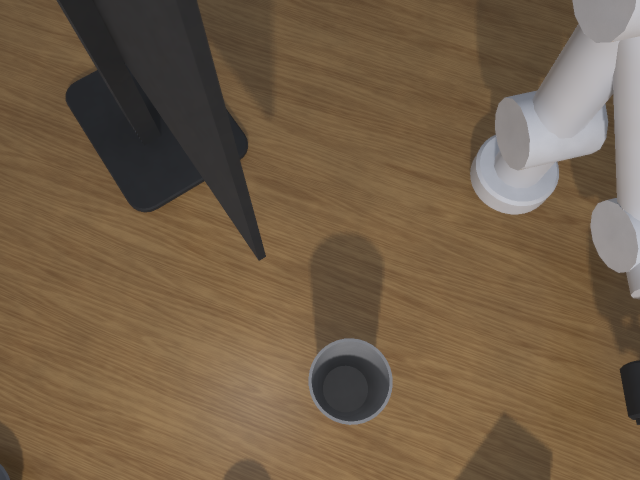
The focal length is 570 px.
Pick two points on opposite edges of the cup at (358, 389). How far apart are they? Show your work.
Real size ~ 8.1 cm
Endpoints: (320, 351), (380, 411)
Apparent size = sqrt((380 - 320)**2 + (411 - 351)**2) = 85 px
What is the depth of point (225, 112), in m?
0.298
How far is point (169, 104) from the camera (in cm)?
44.7
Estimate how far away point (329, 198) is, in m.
0.718
